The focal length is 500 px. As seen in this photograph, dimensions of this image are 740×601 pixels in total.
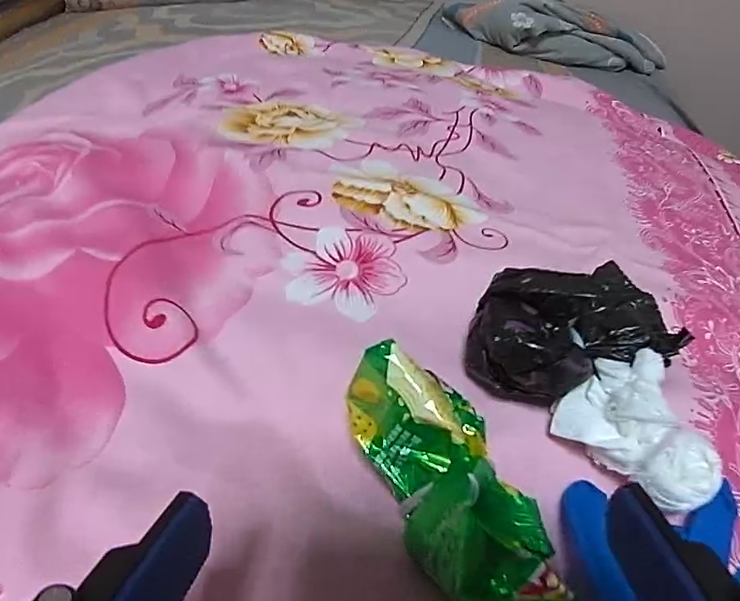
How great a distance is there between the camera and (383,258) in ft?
0.872

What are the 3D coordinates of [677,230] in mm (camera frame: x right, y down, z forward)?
(252, -65, 353)

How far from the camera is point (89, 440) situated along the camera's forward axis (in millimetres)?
170

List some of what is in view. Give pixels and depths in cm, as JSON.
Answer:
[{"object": "black plastic bag", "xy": [561, 331], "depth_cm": 19.7}, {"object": "pink floral blanket", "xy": [85, 307], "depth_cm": 21.3}]

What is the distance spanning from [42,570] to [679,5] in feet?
5.755

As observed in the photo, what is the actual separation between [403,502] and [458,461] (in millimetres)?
28

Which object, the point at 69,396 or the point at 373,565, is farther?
the point at 69,396

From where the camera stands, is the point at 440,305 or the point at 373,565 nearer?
the point at 373,565

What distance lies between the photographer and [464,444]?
143 mm

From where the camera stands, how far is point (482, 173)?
361 mm

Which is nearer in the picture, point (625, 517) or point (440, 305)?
point (625, 517)

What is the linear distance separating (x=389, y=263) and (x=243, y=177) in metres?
0.117

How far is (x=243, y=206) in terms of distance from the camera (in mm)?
285

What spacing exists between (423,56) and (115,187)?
51.0 centimetres

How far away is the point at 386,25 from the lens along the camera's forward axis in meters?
0.971

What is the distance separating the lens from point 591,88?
63.5 centimetres

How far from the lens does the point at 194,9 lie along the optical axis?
1024 millimetres

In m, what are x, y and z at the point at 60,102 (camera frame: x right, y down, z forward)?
(-0.310, -0.206, 0.396)
